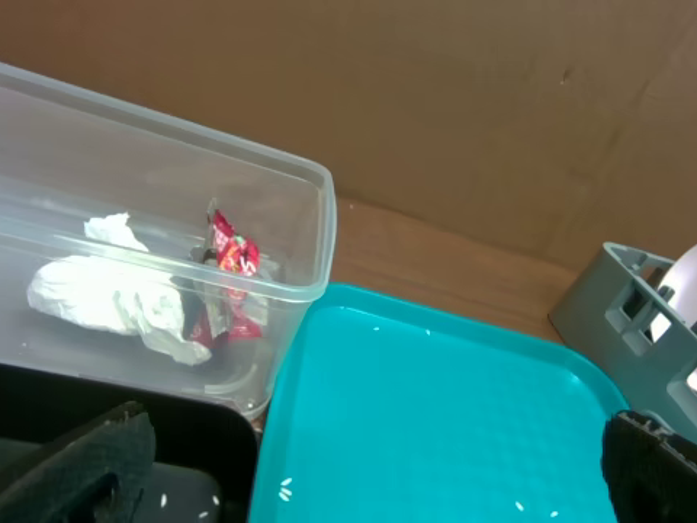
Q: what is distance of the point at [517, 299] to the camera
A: about 531 millimetres
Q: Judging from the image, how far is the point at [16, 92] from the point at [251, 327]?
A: about 255 millimetres
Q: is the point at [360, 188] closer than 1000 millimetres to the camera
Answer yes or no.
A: yes
